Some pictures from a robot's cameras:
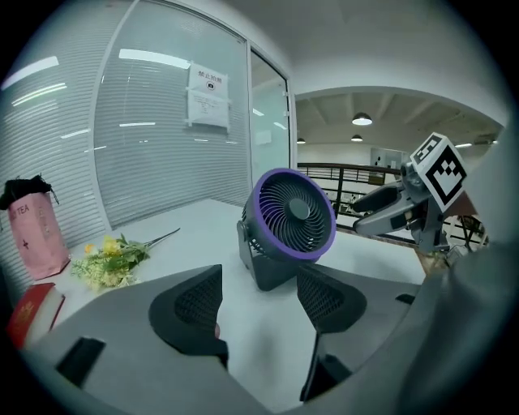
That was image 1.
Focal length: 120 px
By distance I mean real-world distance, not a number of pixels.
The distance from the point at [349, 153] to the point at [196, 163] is 341 centimeters.
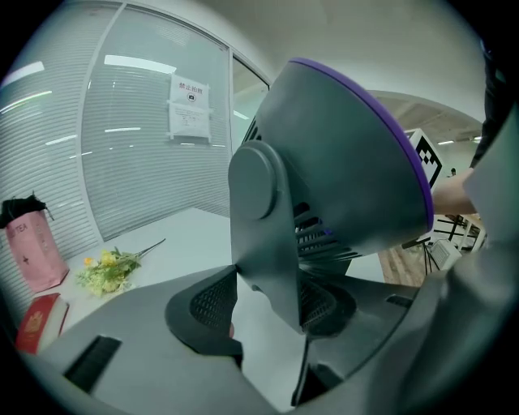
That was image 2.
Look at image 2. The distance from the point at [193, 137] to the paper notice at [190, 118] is 15 centimeters.
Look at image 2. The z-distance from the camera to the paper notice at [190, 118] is 69 centimeters.
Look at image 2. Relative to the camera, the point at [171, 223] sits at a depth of 58 centimeters.
